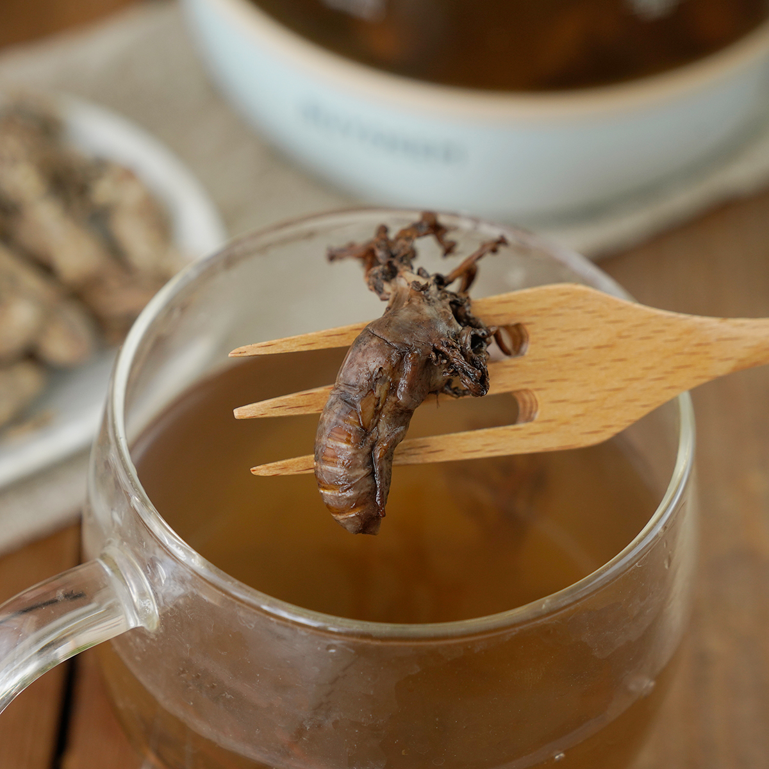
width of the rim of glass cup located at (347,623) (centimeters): 7.4
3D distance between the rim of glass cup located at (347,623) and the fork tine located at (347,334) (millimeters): 43
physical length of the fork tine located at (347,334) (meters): 0.041
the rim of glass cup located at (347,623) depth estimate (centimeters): 18.1
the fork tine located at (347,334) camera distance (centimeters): 20.5
